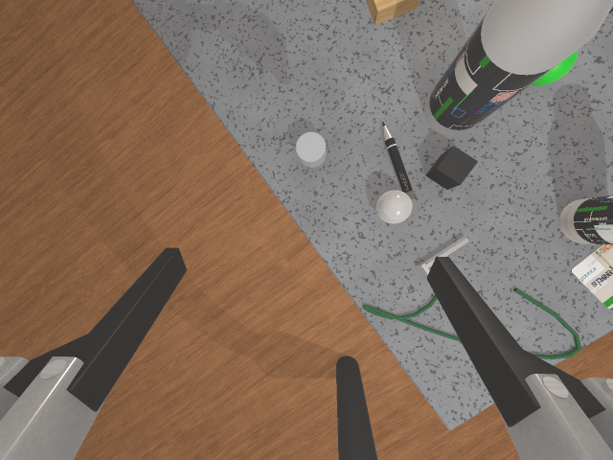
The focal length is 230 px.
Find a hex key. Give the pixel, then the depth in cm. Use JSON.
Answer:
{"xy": [444, 252], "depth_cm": 25.6}

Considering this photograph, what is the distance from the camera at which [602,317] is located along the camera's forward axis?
0.245 m

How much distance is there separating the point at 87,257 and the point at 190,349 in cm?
62.4

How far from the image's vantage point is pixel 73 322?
3.446ft

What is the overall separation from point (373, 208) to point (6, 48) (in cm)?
191.1

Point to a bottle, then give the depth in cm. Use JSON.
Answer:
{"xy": [510, 57], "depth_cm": 15.4}

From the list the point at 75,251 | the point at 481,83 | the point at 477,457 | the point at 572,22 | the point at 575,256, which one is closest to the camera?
the point at 572,22

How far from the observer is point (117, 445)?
40.16 inches

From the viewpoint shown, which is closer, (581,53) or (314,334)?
(581,53)

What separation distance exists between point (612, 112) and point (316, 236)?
1.115 ft

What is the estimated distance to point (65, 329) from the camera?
1.054 meters

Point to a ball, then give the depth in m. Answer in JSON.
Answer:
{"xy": [394, 206], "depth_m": 0.235}

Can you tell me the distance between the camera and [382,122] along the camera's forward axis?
26.7 centimetres

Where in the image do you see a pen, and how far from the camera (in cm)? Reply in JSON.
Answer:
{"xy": [397, 163], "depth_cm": 26.0}

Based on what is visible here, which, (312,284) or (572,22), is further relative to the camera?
(312,284)

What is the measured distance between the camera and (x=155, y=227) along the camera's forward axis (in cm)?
101.1

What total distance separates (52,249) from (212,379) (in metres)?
0.943

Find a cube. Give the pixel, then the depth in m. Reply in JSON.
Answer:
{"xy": [451, 168], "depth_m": 0.236}

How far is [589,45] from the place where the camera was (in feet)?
0.818

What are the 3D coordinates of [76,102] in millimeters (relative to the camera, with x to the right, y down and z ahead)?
(-1049, -582, 1061)

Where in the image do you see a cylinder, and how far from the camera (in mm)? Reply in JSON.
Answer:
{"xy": [310, 149], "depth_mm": 256}

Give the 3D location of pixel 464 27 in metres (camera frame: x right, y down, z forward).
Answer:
(0.178, -0.229, 0.263)

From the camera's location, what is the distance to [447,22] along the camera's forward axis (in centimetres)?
26.5
